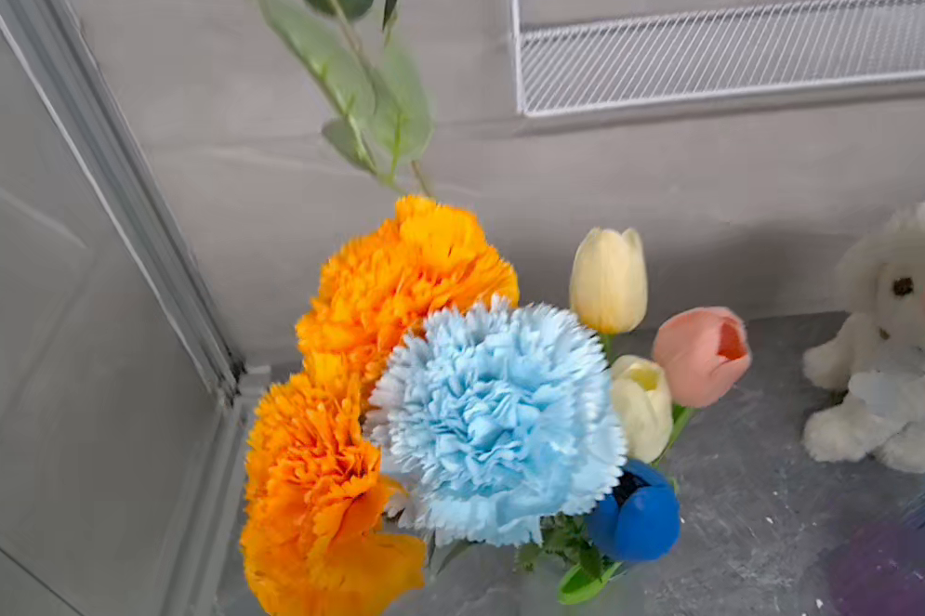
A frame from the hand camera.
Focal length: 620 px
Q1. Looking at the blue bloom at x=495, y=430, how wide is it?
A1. 63mm

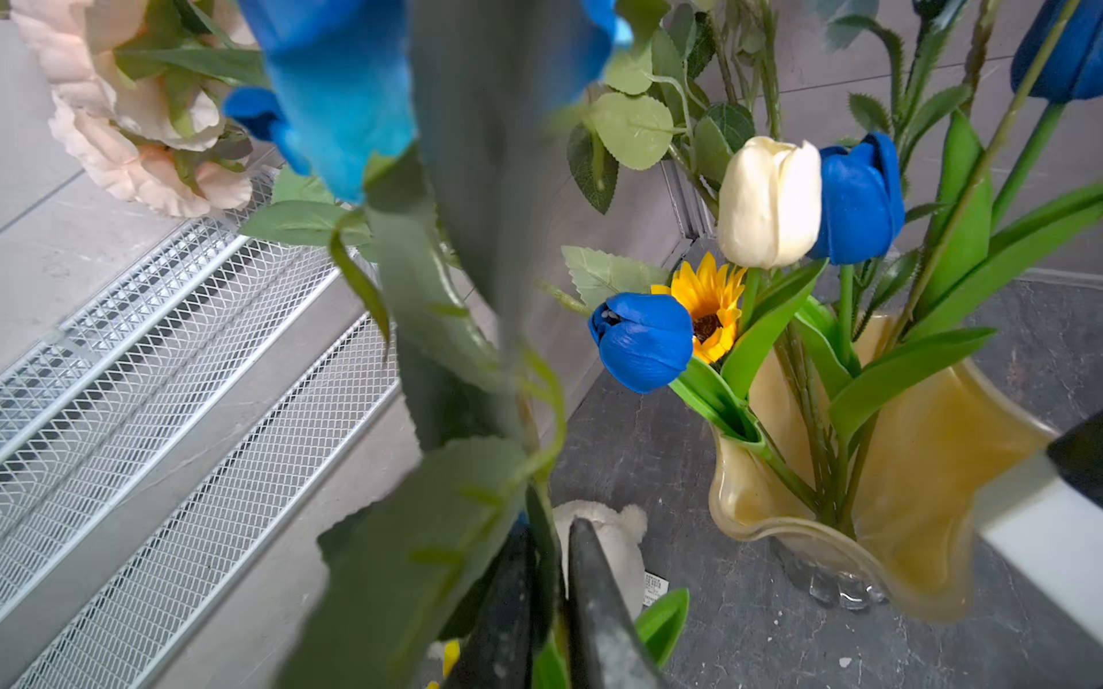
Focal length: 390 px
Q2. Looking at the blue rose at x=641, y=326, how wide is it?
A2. 38mm

